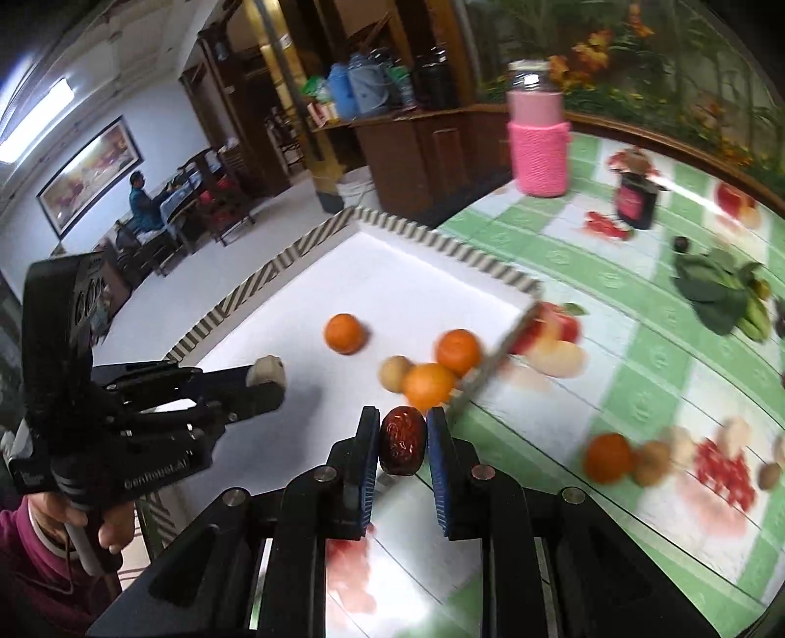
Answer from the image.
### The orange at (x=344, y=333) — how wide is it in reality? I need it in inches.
1.1 in

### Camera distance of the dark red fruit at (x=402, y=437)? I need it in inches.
4.4 in

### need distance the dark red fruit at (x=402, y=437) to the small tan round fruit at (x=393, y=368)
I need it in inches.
3.3 in

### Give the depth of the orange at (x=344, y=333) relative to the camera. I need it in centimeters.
21.9 cm

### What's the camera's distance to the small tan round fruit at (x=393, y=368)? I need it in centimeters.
19.3 cm

